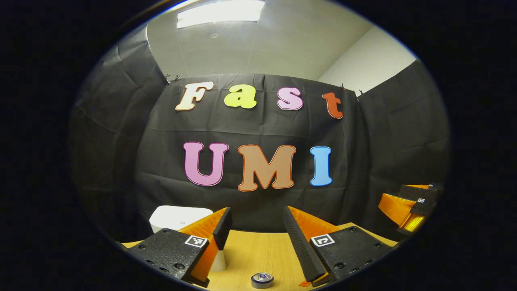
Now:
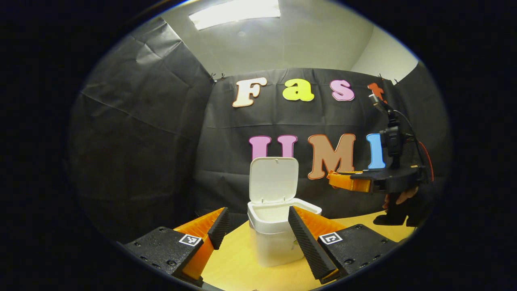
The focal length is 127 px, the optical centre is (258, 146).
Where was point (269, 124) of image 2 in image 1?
[204, 130]
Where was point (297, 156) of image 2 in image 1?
[227, 165]
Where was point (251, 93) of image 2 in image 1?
[194, 97]
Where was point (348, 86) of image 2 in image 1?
[298, 94]
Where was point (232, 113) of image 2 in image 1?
[173, 116]
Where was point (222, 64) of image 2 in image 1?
[188, 66]
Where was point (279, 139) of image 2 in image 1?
[211, 146]
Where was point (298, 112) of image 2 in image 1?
[236, 119]
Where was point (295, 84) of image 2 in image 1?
[240, 90]
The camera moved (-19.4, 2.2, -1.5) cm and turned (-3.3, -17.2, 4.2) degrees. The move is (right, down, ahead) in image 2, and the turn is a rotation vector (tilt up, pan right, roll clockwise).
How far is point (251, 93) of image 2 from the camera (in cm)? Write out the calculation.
Match in image 1: (194, 97)
Lens distortion: too large to triangulate
Estimated depth ≈ 91.6 cm
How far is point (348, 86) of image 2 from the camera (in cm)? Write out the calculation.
Match in image 1: (298, 94)
Lens distortion: too large to triangulate
Estimated depth ≈ 68.9 cm
